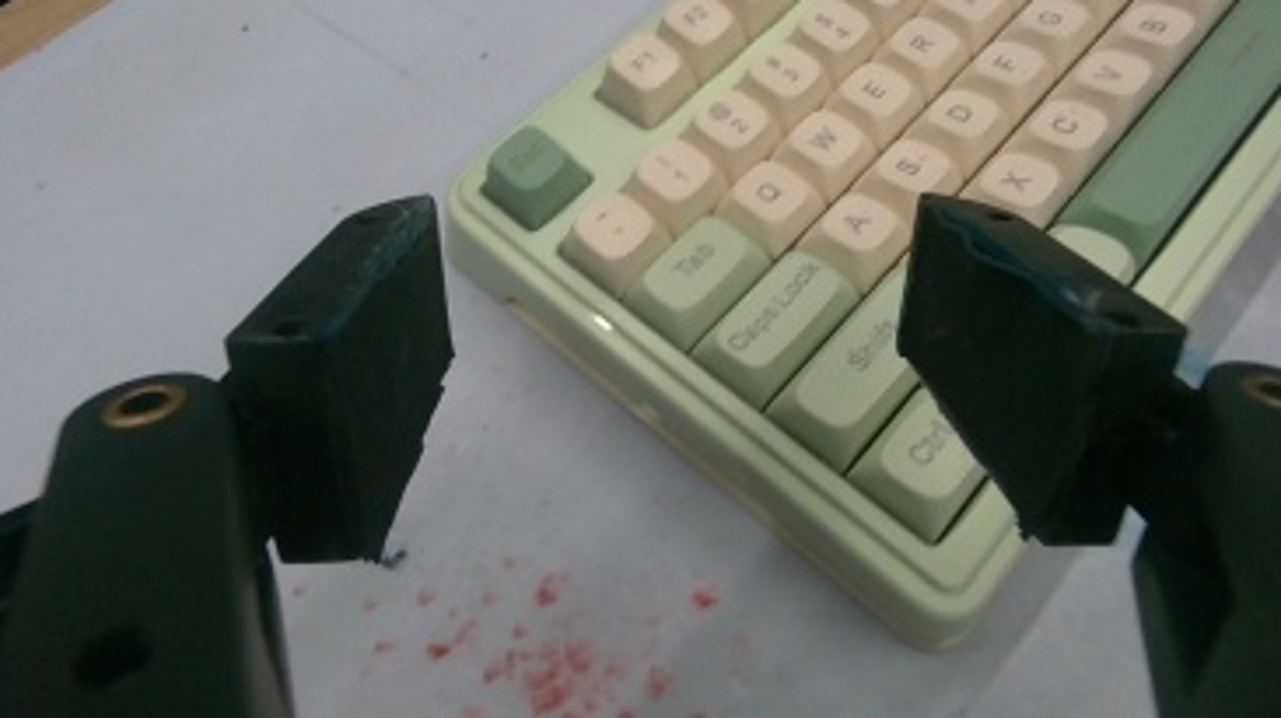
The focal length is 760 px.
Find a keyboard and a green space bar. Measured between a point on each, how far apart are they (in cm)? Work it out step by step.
Keyboard: pixel (1072, 50), depth: about 17.4 cm
Green space bar: pixel (1160, 166), depth: about 15.3 cm
Difference in the image plane: about 3.1 cm
Depth difference = 17.4 - 15.3 = 2.1 cm
Distance = sqrt(difference in the image plane^2 + depth difference^2) = sqrt(3.1^2 + 2.1^2) = 3.7 cm
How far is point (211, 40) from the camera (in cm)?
28.6
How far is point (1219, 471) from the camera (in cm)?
6.4
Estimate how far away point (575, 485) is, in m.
0.168
